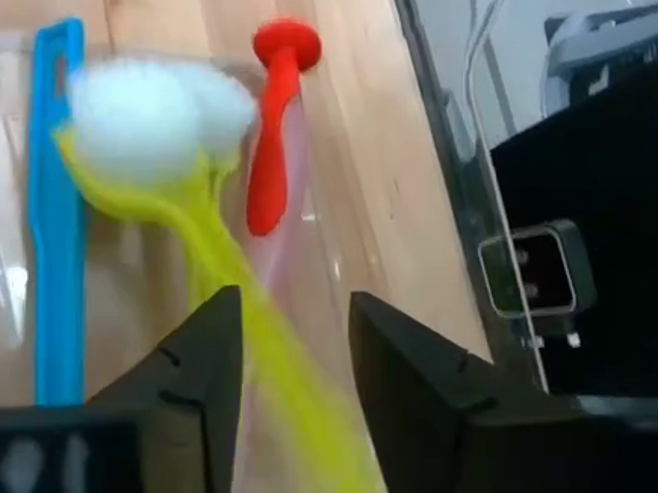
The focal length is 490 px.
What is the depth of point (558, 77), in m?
1.087
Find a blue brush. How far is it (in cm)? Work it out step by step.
Pixel: (58, 251)
Opposite edges: (29, 212), (83, 212)
Span in pixels = 83 - 29 = 54 px
Real span ≈ 1.8 cm
Distance = focal length × real span / span in pixels = 490 × 1.8 / 54 = 16.3 cm
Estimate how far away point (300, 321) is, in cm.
21.5
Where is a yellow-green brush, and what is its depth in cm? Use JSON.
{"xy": [148, 115], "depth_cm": 14.2}
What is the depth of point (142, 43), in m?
0.201
